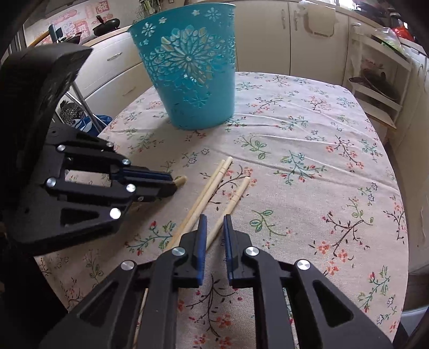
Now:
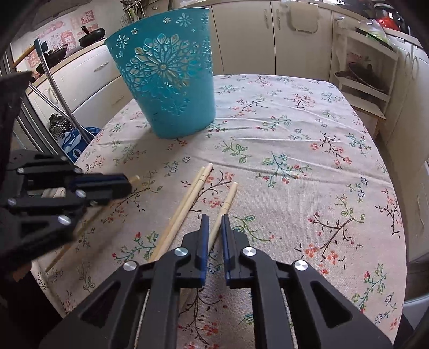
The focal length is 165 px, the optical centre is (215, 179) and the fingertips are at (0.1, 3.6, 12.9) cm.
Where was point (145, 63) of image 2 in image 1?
[170, 53]
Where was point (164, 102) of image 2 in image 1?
[186, 93]
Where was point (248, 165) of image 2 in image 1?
[267, 161]
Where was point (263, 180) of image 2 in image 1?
[281, 177]
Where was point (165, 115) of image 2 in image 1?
[186, 106]
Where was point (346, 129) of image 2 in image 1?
[360, 135]
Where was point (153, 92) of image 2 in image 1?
[176, 82]
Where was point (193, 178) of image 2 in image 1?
[212, 170]
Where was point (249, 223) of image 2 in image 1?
[267, 217]
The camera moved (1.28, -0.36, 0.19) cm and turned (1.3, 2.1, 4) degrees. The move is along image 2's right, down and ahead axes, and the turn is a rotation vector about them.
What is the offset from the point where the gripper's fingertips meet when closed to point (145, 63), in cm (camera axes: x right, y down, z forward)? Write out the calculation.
Match in image 1: (170, 53)
Lens distortion: too large to triangulate
Estimated depth ≈ 12.5 cm
Right of the camera ≈ -7.1 cm
Down from the camera ≈ -11.7 cm
Offset = (right, down, depth) - fingertips = (-7.1, -11.7, 12.5) - (0.1, 3.6, 12.9) = (-7.2, -15.3, -0.4) cm
Would the fingertips close on that exact spot? no
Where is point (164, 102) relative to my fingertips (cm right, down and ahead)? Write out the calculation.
Match in image 1: (186, 93)
Lens distortion: too large to triangulate
Estimated depth ≈ 16.9 cm
Right of the camera ≈ -5.9 cm
Down from the camera ≈ -8.9 cm
Offset = (right, down, depth) - fingertips = (-5.9, -8.9, 16.9) - (0.1, 3.6, 12.9) = (-6.0, -12.5, 4.0) cm
Would the fingertips close on that exact spot? no
